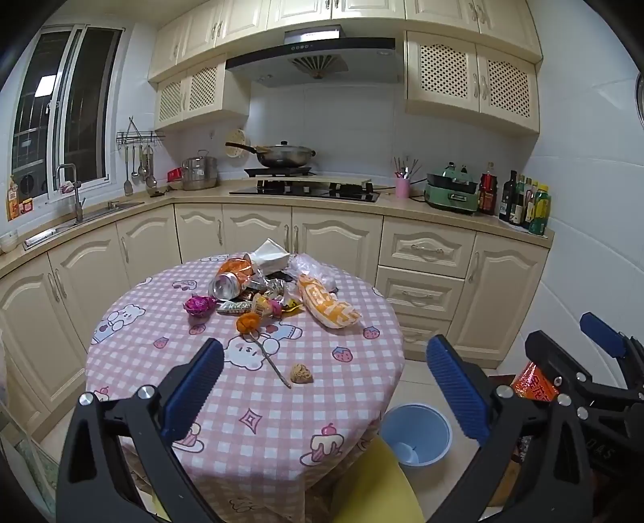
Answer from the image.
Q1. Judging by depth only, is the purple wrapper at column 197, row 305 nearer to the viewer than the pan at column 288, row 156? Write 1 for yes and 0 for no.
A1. 1

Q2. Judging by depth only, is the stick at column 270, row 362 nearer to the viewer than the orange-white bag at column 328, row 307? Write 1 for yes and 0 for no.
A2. 1

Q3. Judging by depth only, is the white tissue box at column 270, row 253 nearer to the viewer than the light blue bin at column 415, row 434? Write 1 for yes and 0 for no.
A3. 1

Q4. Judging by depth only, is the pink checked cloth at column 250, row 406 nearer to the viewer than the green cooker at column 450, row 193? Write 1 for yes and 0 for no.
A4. 1

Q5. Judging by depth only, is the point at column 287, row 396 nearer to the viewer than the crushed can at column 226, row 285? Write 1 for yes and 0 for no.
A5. 1

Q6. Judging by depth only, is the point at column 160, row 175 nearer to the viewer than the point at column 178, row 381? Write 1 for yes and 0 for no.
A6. 0

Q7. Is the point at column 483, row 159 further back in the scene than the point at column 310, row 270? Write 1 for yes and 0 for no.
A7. 1

